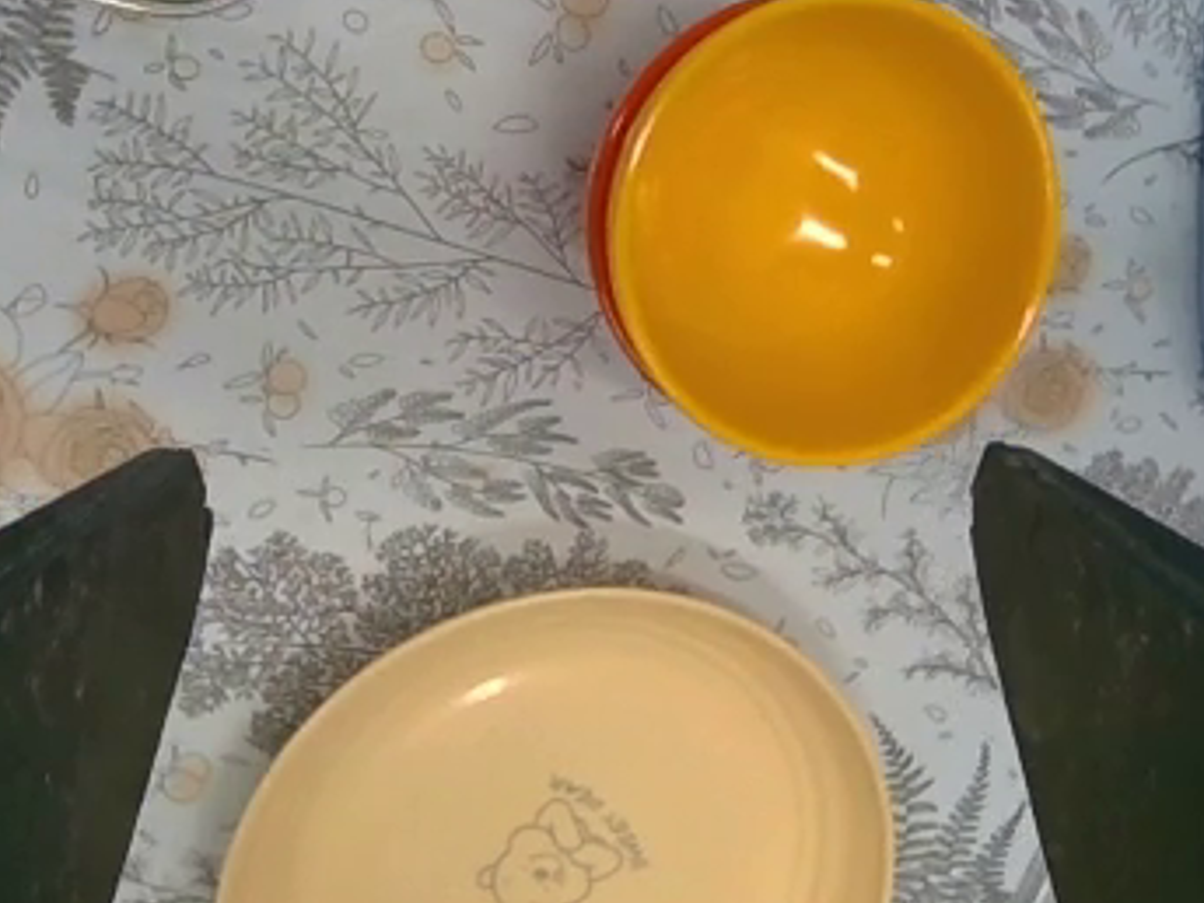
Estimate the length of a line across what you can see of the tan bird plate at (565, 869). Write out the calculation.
Physical span ≈ 19.7 cm
Edge pixels: (229, 857), (890, 857)
Span in the image = 890 − 229 = 661 px
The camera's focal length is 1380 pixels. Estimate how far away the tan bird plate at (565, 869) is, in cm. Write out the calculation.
Distance = focal length × physical span / span in the image = 1380 × 19.7 / 661 = 41.1 cm
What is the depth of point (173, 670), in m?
0.138
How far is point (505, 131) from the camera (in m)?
0.375
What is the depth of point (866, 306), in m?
0.360
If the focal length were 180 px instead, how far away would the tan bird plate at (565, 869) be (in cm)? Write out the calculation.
Distance = focal length × physical span / span in the image = 180 × 19.7 / 661 = 5.4 cm
